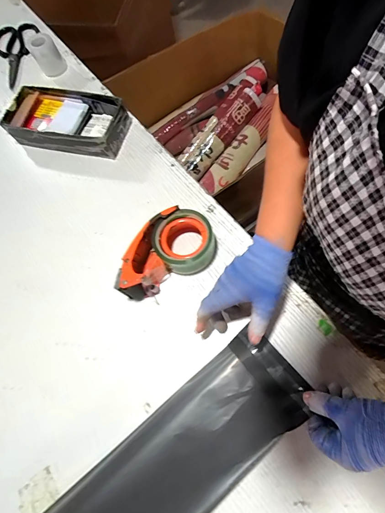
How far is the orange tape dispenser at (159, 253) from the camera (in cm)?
47.0
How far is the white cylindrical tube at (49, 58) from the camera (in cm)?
65.1
